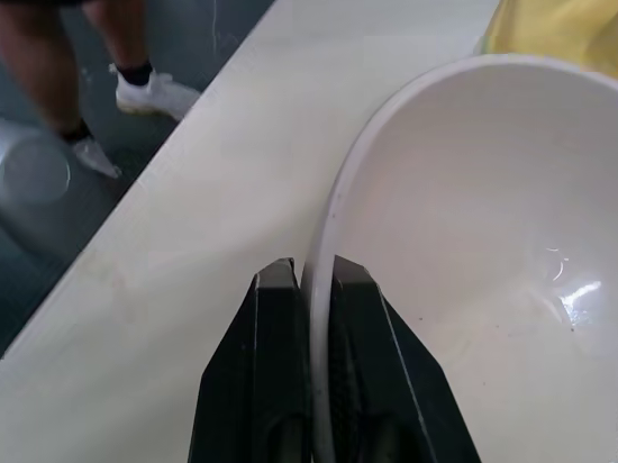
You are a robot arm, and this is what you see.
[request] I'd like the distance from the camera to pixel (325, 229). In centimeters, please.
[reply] roughly 7.7 centimeters
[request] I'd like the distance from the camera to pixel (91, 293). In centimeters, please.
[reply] roughly 22.8 centimeters
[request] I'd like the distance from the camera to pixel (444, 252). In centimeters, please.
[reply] roughly 13.5 centimeters
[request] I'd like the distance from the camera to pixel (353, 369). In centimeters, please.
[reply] roughly 6.4 centimeters
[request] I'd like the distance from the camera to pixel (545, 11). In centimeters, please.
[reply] roughly 17.7 centimeters
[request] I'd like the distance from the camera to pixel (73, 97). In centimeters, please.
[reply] roughly 85.6 centimeters
